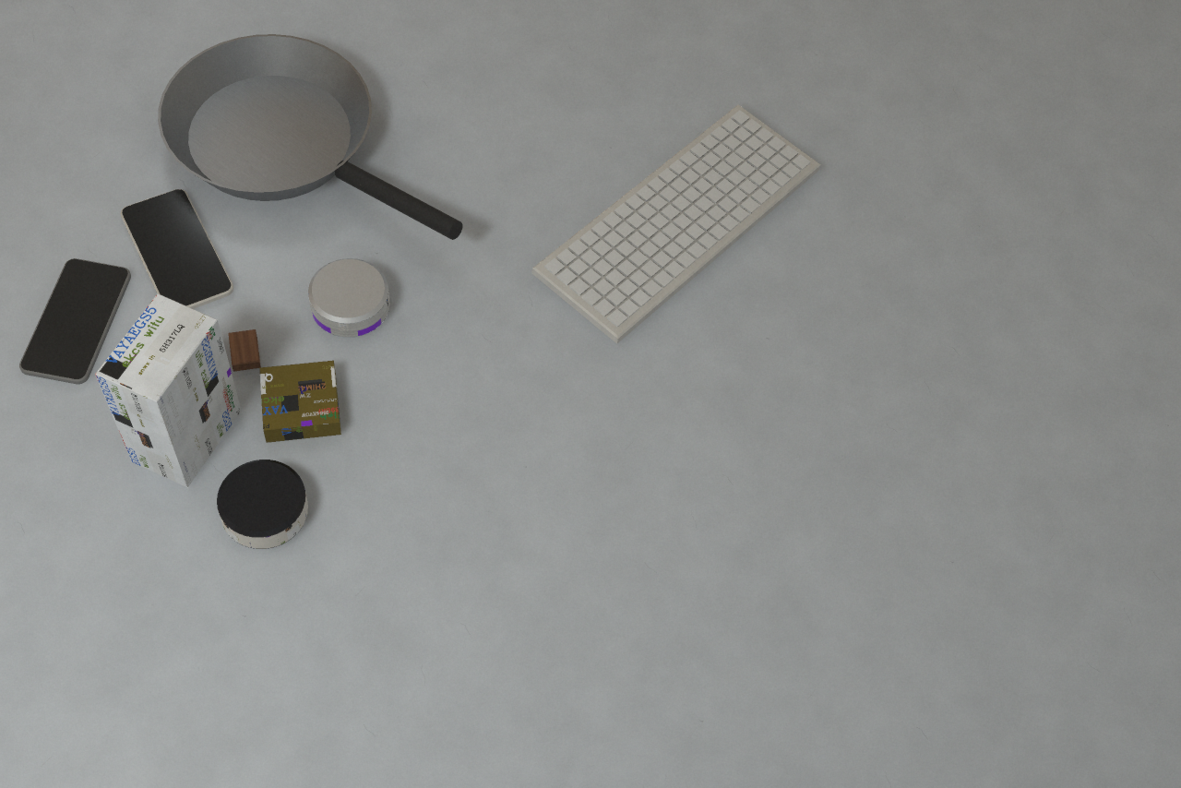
Query: How far from the camera would you say the block at (244, 350) is?
A) 98 centimetres B) 64 centimetres C) 225 centimetres D) 148 centimetres
Result: D
Query: depth from camera for the keyboard at (675, 222)
A) 161 centimetres B) 74 centimetres
Result: A
Query: How far away does the box at (171, 389) sit from the point where this was shot?
A) 203 centimetres B) 128 centimetres
Result: B
Query: In this picture, how far from the camera is the pan at (277, 123)?
A) 290 centimetres B) 166 centimetres
Result: B
Query: What distance separates pixel (268, 163) from the camera?
A) 288 centimetres B) 163 centimetres
Result: B
Query: between pixel (420, 233) and pixel (520, 614) which is further from camera
A) pixel (420, 233) B) pixel (520, 614)
Result: A
Query: Depth of pixel (226, 123) from the viewer?
A) 165 centimetres B) 77 centimetres C) 353 centimetres D) 36 centimetres
Result: A
Query: How far from the camera would you say pixel (265, 185) is?
A) 240 centimetres B) 161 centimetres
Result: B
